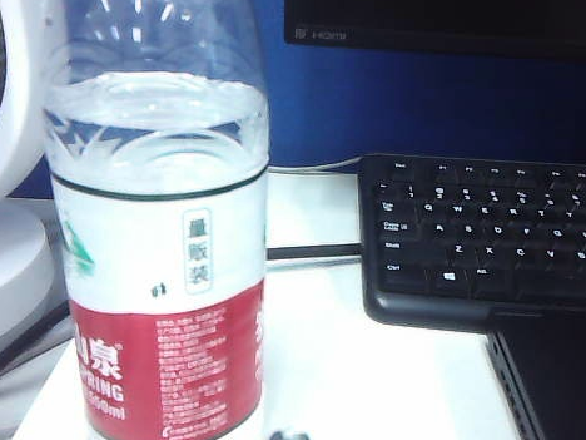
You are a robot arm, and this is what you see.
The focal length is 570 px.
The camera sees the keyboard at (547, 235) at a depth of 0.35 m.
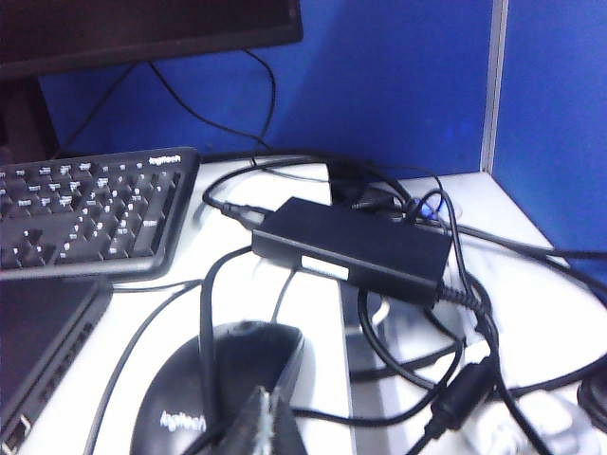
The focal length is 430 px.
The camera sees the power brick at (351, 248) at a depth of 0.31 m.
